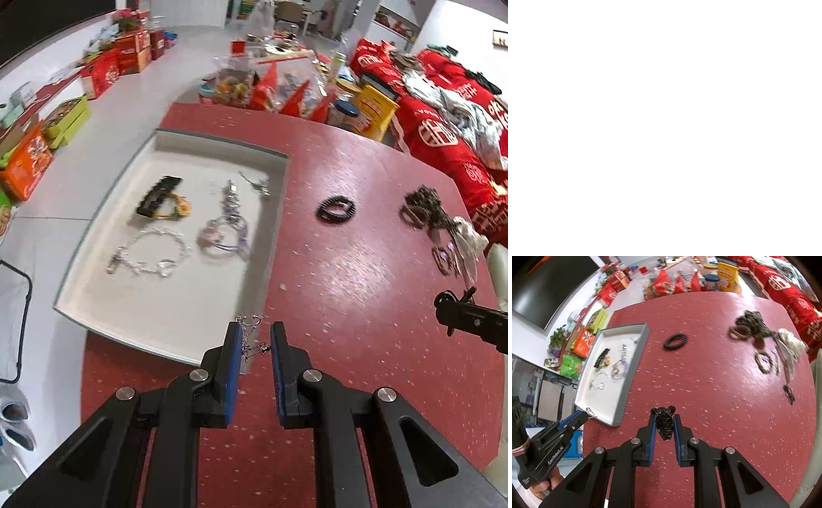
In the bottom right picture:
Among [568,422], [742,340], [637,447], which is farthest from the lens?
[742,340]

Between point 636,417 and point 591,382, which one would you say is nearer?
point 636,417

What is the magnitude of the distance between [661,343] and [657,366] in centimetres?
6.9

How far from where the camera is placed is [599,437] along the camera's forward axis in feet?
0.974

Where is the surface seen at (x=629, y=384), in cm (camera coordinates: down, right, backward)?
(-1.0, -8.7, -29.1)

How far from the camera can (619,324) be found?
1.297 feet

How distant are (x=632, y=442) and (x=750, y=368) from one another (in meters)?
0.274

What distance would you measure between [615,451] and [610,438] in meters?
0.263

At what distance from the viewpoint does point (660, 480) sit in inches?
8.50

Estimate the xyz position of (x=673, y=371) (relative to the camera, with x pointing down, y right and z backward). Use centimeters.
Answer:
(-3.8, 2.2, -27.3)

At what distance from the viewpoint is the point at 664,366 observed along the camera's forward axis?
284 millimetres

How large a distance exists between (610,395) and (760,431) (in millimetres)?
388

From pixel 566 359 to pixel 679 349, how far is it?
144.6 centimetres

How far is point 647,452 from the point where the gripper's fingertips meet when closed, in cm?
6.5

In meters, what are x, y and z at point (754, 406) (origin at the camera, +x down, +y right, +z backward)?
(0.038, 0.189, -0.196)

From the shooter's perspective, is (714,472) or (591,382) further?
(591,382)

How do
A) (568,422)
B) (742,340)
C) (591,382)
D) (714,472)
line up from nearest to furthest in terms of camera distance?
(714,472)
(568,422)
(742,340)
(591,382)

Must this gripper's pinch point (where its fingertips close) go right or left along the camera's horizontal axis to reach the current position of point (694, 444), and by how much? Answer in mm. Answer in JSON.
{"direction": "right", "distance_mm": 19}

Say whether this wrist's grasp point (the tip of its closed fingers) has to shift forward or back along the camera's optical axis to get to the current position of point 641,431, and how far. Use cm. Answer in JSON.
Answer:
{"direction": "back", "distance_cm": 4.1}

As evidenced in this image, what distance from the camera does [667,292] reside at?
50.9cm

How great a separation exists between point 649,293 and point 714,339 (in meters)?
0.652

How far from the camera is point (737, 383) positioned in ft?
0.719

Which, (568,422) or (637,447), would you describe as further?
(568,422)

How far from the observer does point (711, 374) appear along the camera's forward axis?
243 mm

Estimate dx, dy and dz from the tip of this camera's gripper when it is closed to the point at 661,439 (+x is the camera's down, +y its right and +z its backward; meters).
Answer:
(0.075, -0.006, -0.113)

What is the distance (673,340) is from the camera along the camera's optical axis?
0.964ft

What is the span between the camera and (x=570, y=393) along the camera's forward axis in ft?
2.901
